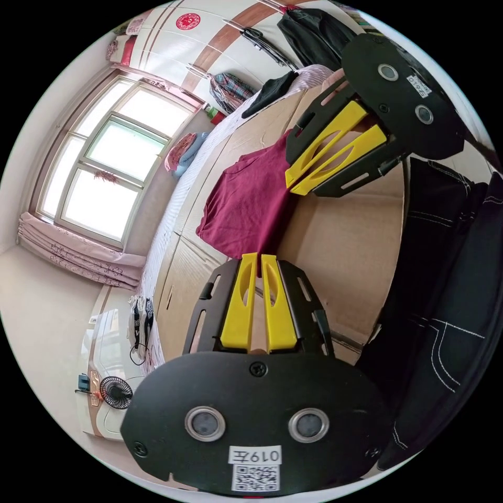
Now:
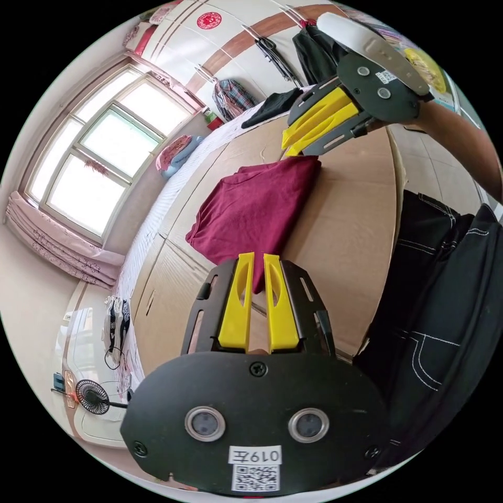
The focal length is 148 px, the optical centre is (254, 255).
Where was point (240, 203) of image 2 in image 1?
[241, 190]
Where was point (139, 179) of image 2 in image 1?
[150, 182]
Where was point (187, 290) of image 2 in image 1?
[201, 282]
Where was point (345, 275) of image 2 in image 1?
[351, 253]
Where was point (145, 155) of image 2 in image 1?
[153, 158]
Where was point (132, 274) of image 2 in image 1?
[153, 273]
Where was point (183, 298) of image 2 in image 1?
[196, 290]
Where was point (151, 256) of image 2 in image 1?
[169, 254]
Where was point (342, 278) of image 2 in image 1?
[348, 256]
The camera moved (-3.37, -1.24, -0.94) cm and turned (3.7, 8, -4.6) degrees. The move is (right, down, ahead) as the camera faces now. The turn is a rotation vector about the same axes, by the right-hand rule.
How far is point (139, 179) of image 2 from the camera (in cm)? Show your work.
Same point in image 1: (150, 182)
Lens distortion: too large to triangulate
Depth by eye: about 208.5 cm
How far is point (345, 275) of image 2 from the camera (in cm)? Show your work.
Same point in image 1: (351, 253)
Lens distortion: too large to triangulate
Depth by eye: about 20.4 cm
